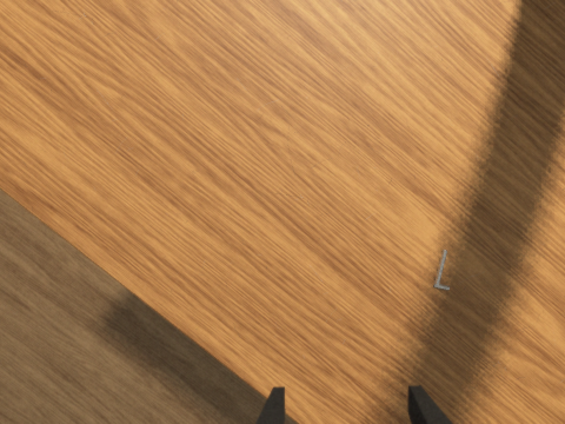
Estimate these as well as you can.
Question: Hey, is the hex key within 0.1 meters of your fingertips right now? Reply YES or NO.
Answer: NO

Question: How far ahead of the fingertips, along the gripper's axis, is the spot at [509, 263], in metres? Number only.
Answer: 0.293

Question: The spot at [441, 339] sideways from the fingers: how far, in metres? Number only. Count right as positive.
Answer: 0.108

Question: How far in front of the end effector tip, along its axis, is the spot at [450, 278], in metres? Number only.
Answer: 0.293

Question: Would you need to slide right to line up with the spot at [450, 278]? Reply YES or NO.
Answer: YES

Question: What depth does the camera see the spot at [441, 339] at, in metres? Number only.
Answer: 0.444

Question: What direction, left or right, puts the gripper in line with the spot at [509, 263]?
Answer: right

